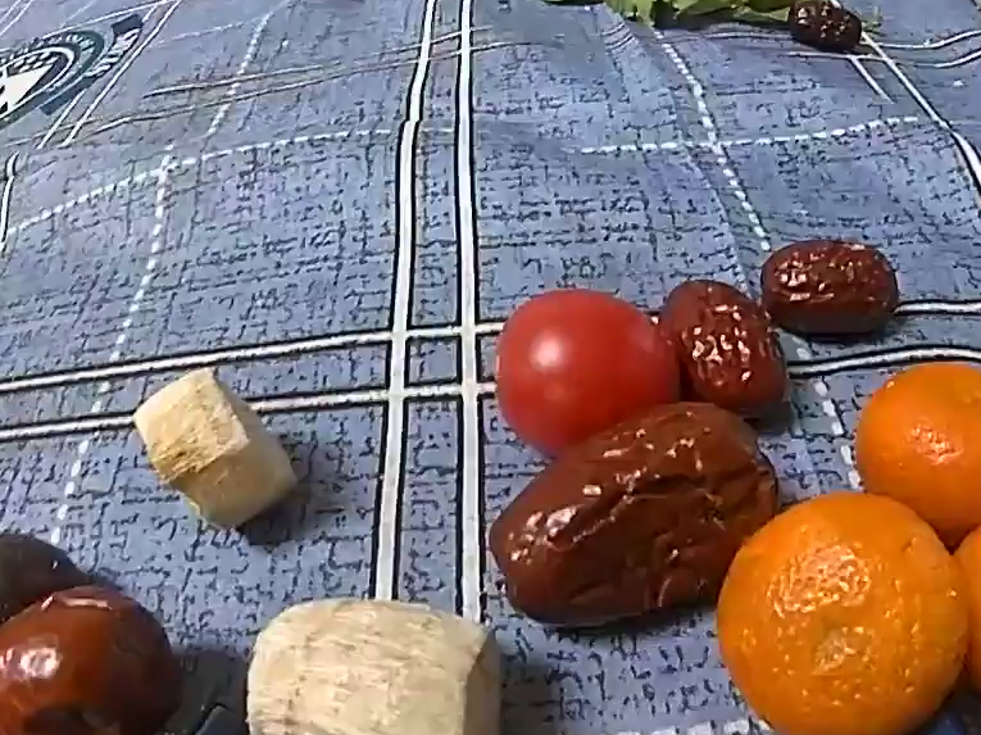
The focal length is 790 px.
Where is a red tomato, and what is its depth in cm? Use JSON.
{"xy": [587, 361], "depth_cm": 12.8}
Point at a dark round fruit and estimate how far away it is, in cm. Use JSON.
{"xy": [10, 570], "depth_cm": 10.7}
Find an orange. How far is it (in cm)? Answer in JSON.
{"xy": [844, 627], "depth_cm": 9.5}
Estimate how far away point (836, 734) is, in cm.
9.7
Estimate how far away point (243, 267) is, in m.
0.176
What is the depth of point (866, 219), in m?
0.187
